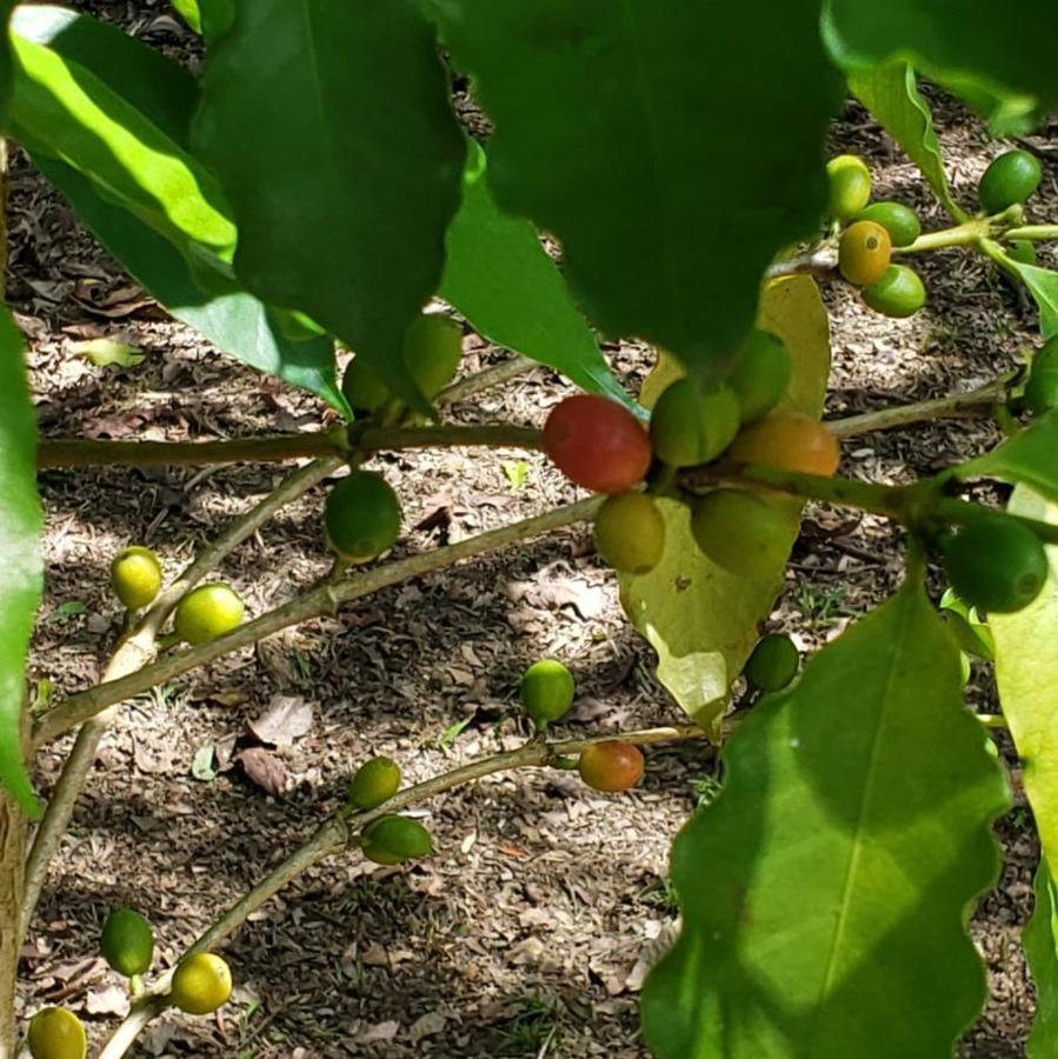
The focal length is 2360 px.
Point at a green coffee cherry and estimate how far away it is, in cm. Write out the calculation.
Location: (995, 564)
Endpoints: (944, 538), (1043, 586)
Apparent size = sqrt((1043 - 944)^2 + (586 - 538)^2) = 110 px
Actual size ≈ 1.5 cm
Distance from the camera = focal length * actual size / apparent size = 2360 * 1.5 / 110 = 32.2 cm
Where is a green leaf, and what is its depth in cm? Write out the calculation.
Location: (689, 579)
Endpoints: (674, 695), (805, 275)
Apparent size = sqrt((805 - 674)^2 + (695 - 275)^2) = 440 px
Actual size ≈ 8.2 cm
Distance from the camera = focal length * actual size / apparent size = 2360 * 8.2 / 440 = 44.0 cm
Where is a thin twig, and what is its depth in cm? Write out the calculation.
Location: (297, 614)
Endpoints: (33, 732), (593, 497)
Apparent size = sqrt((593 - 33)^2 + (732 - 497)^2) = 607 px
Actual size ≈ 11.1 cm
Distance from the camera = focal length * actual size / apparent size = 2360 * 11.1 / 607 = 43.2 cm
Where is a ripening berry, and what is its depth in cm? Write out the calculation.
Location: (597, 444)
Endpoints: (551, 413), (645, 474)
Apparent size = sqrt((645 - 551)^2 + (474 - 413)^2) = 112 px
Actual size ≈ 1.5 cm
Distance from the camera = focal length * actual size / apparent size = 2360 * 1.5 / 112 = 31.6 cm
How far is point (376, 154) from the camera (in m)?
0.30
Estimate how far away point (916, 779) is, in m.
0.34
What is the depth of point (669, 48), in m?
0.28
